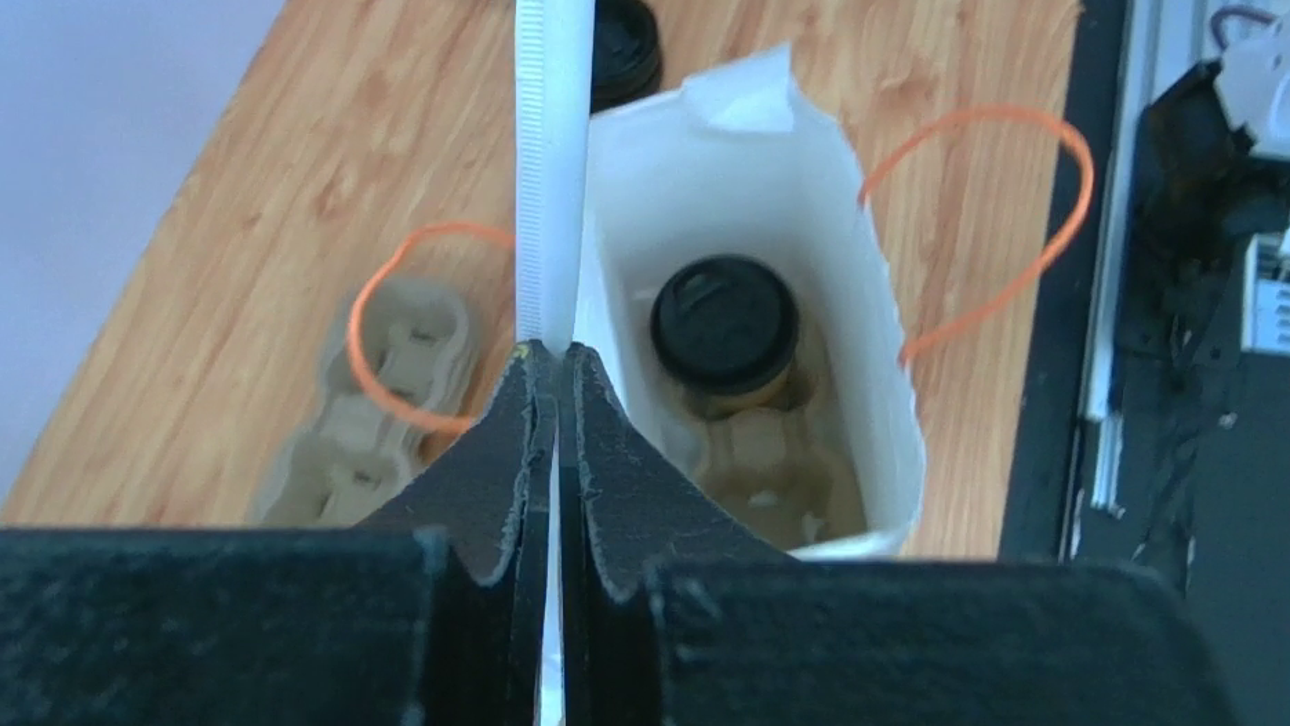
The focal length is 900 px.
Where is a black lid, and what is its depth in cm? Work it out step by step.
Position in the image: (723, 330)
Edges: (651, 325), (798, 325)
Span in pixels = 798 − 651 = 147 px
Actual span ≈ 8.5 cm
Distance from the camera = focal length × actual span / span in pixels = 900 × 8.5 / 147 = 52.0 cm
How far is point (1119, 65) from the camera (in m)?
0.685
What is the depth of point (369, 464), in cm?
61.1
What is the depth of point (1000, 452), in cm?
57.7
